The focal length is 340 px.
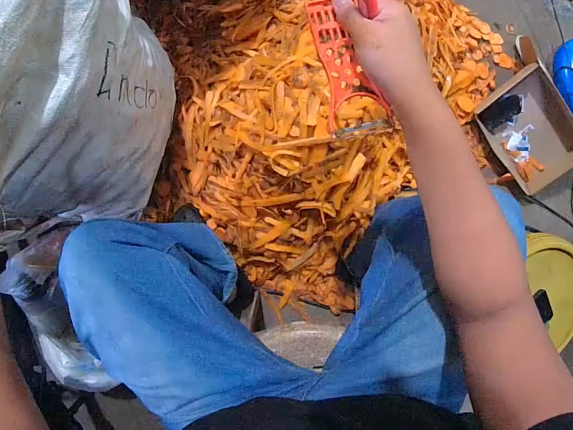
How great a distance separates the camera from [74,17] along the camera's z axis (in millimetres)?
292

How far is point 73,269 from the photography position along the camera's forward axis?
1.176ft

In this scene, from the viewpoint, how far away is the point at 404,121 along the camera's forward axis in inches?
9.74

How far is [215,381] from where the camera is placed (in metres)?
0.37

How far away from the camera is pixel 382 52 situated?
219 millimetres

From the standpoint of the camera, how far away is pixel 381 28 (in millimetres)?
216

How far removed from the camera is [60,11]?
0.920ft

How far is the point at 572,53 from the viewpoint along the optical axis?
0.67 metres

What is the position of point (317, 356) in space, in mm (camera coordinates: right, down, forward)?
(46, 231, 524)

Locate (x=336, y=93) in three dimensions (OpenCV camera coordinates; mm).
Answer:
(40, -98, 263)

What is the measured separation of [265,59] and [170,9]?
376 mm

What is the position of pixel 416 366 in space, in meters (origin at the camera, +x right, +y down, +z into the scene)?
(0.138, 0.173, 0.335)

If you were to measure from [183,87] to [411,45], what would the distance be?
647 millimetres

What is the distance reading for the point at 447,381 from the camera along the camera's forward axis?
32.8 centimetres

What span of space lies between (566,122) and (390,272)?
2.177ft

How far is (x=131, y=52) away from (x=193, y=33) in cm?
34.5
